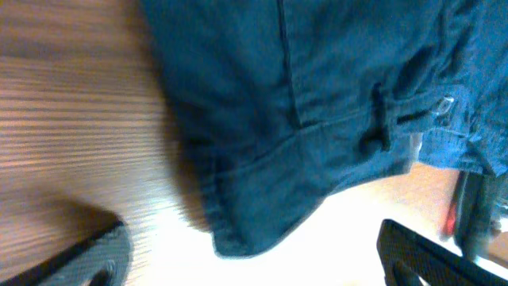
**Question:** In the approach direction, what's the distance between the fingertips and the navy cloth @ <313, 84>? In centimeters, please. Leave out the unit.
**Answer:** 6.4

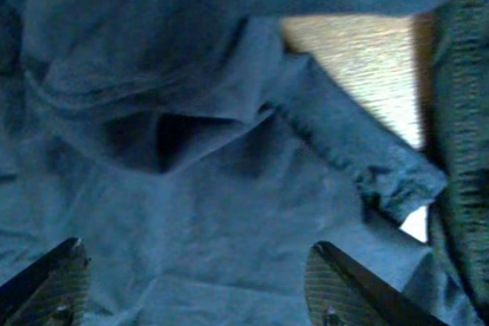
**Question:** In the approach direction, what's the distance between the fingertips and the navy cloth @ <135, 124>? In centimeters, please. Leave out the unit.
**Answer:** 10.2

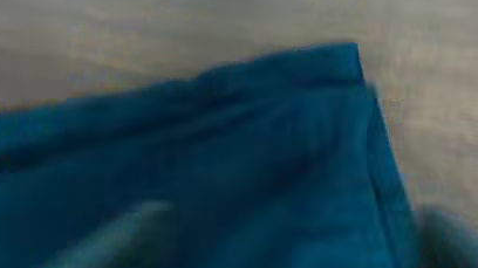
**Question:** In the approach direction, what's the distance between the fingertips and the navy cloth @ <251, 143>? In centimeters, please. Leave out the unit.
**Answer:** 13.7

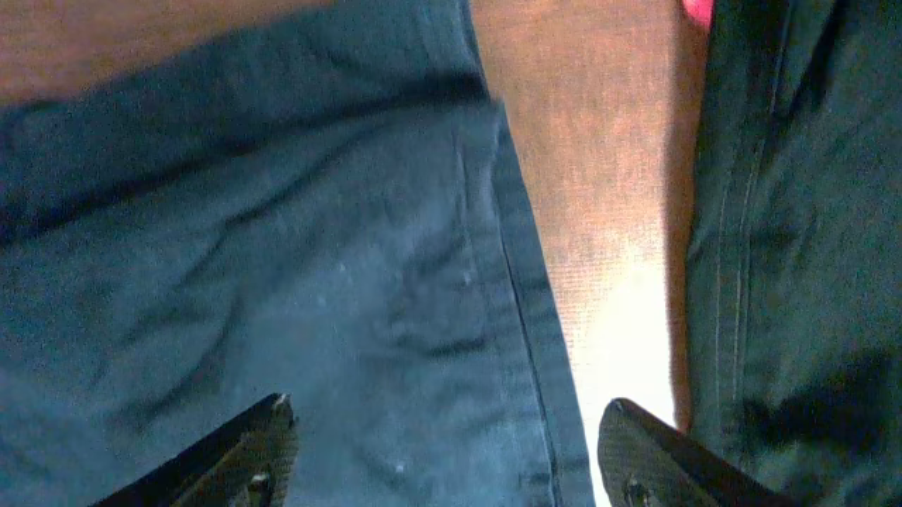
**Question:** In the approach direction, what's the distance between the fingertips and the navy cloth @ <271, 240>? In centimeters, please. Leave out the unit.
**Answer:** 9.5

